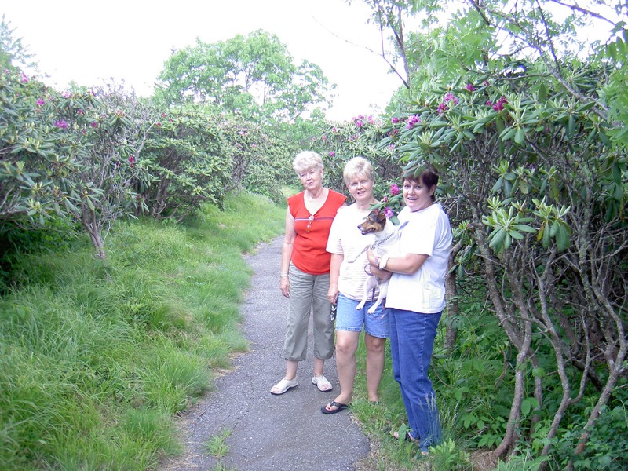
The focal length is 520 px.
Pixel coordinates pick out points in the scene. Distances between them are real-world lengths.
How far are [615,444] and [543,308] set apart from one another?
2.68 feet

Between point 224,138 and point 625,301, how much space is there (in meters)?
9.52

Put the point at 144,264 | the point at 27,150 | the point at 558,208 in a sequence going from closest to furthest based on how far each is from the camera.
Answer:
1. the point at 558,208
2. the point at 27,150
3. the point at 144,264

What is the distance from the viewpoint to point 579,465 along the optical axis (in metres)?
2.82

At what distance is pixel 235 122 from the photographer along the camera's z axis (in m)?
14.7

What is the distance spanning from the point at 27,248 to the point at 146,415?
10.4 ft

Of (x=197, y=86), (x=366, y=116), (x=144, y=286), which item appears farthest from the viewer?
(x=197, y=86)

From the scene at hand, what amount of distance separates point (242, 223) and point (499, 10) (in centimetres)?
1086

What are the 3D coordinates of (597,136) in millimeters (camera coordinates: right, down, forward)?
(1408, -489, 2562)

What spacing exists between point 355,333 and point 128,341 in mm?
2024

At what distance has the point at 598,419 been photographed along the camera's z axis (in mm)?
2861

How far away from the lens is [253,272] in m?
9.05

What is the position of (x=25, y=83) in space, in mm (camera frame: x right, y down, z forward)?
(-4047, -2131, 7246)

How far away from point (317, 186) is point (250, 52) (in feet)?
94.1

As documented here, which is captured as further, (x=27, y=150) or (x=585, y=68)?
(x=27, y=150)

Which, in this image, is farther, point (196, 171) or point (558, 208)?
point (196, 171)

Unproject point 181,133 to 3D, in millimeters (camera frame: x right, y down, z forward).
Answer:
(-2511, -1929, 9805)

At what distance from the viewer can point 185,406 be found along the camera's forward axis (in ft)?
13.2

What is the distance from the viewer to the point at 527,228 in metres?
2.41

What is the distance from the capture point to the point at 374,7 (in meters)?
4.79

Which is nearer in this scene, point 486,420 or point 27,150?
point 486,420

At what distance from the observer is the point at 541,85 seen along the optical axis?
2561 mm

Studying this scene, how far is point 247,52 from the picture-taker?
30.4 meters
